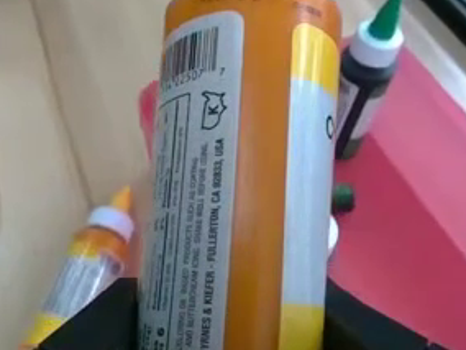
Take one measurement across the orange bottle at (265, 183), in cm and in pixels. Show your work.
Physical span ≈ 3.0 cm
Edges: (152, 177), (331, 187)
Apparent span = √((331 - 152)² + (187 - 177)²) = 179 px
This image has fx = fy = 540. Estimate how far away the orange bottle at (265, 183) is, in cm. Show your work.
Depth = focal length × physical span / apparent span = 540 × 3.0 / 179 = 9.1 cm
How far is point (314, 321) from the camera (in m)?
0.087
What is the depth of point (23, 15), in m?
0.459
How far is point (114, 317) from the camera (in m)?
0.085
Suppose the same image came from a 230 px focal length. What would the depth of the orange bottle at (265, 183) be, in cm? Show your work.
Depth = focal length × physical span / apparent span = 230 × 3.0 / 179 = 3.9 cm
